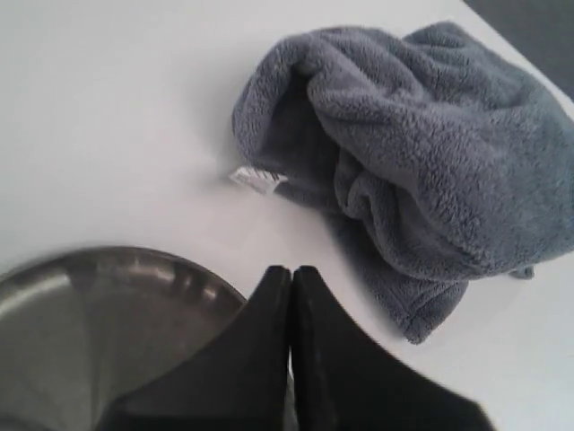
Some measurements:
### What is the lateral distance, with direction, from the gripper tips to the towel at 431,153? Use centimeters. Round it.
Right: 8 cm

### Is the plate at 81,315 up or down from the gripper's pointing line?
Down

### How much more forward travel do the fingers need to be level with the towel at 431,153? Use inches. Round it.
5 in

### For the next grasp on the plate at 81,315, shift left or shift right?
Left

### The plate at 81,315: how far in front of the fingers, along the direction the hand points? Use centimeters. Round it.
16 cm

